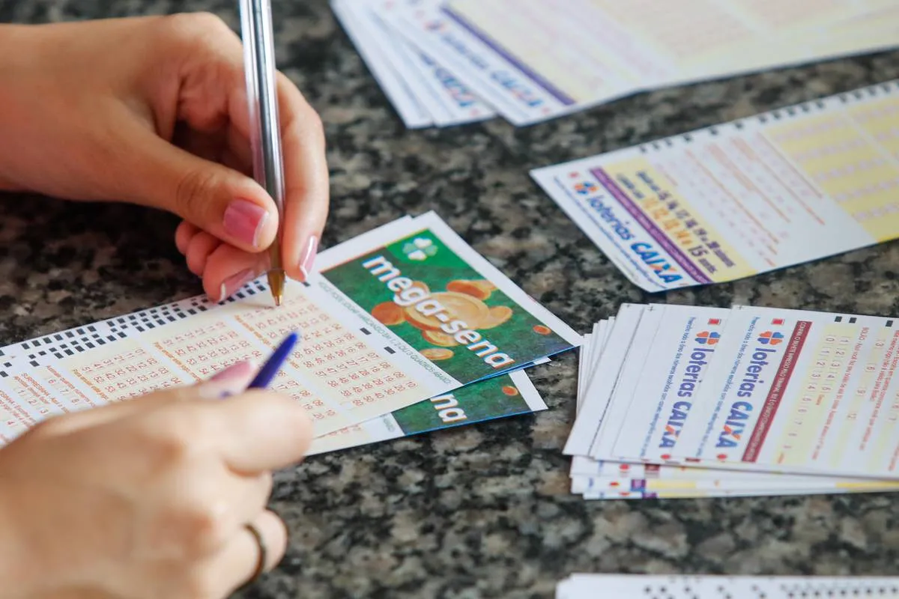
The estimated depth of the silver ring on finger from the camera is 22 in.
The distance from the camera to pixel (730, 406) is 24 in.
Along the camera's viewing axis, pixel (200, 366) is 25 in out.
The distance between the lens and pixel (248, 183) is 26 in.
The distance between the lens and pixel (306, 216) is 27 in.
